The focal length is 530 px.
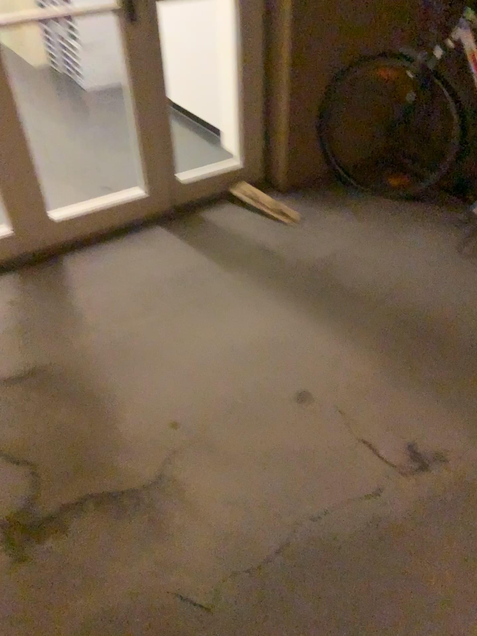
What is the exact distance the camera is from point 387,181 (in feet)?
8.68

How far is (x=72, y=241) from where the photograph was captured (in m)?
2.35

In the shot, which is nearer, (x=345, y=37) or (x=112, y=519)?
(x=112, y=519)

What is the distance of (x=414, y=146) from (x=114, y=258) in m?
1.85

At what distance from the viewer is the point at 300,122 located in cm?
260

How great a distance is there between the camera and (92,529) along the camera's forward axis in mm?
1394

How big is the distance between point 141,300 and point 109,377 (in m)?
0.39

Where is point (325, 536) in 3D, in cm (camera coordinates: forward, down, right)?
(136, 58, 23)

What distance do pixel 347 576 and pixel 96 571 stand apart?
2.04ft

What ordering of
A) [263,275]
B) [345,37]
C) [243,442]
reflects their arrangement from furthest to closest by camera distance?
[345,37] → [263,275] → [243,442]

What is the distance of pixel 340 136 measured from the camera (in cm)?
265

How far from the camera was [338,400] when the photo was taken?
1671 millimetres

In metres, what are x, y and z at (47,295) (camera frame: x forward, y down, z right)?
(2.18, -0.06, -0.78)

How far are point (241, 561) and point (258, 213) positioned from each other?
5.47 feet

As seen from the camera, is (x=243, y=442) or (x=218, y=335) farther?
(x=218, y=335)

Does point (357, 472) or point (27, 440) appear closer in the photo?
point (357, 472)

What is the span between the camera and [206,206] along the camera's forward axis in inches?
105

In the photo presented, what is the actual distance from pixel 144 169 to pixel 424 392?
158 centimetres

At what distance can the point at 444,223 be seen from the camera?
2.69m

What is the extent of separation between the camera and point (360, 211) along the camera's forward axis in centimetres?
259

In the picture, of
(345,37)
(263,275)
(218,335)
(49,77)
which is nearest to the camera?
(218,335)

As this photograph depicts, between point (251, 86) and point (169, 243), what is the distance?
1.08 m

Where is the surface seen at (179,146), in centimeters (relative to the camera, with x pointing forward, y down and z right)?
(336, -105, -37)
